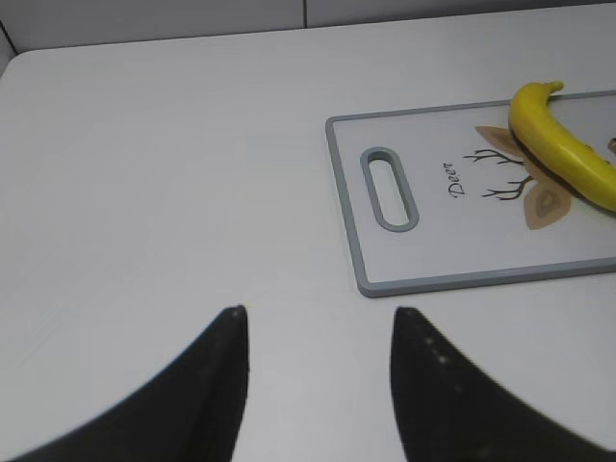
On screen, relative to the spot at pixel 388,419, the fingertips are higher.
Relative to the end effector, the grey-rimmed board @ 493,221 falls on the right.
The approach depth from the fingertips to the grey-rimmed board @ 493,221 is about 11.6 inches.
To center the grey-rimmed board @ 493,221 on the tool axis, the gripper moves 6.3 inches right and 3.2 inches down.
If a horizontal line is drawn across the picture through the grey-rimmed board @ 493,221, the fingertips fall below it.
